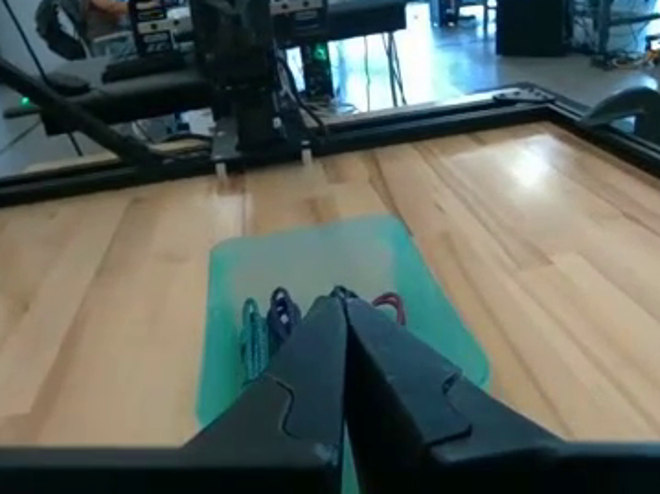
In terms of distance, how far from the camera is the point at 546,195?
564 mm

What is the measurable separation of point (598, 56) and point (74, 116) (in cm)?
468.6

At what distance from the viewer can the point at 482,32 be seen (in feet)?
17.709

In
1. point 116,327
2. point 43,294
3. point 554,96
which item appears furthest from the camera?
point 554,96

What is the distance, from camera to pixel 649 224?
491 millimetres

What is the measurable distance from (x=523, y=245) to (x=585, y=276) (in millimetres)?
62

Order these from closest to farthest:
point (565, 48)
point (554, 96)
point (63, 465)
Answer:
point (63, 465), point (554, 96), point (565, 48)

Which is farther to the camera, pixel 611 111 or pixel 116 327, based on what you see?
pixel 611 111

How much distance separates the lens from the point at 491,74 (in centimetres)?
469.5

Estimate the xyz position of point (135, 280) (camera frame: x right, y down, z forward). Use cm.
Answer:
(-16.8, 2.8, 50.6)

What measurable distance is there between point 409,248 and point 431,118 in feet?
1.506

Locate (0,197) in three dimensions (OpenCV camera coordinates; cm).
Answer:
(-41.0, -6.2, 71.2)

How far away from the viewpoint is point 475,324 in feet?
1.302

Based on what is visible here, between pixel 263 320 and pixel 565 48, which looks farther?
pixel 565 48

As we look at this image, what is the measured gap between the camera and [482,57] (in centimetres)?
511.6

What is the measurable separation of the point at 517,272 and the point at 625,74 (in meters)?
4.288

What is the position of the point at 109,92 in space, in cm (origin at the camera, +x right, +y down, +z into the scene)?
(-38.1, -26.7, 99.4)

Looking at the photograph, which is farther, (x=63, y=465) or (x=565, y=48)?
(x=565, y=48)

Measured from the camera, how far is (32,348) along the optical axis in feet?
1.405

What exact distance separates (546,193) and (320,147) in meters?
0.288

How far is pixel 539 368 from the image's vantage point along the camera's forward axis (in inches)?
13.85

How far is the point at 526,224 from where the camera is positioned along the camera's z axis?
0.516 meters

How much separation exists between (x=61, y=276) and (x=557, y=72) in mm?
4548
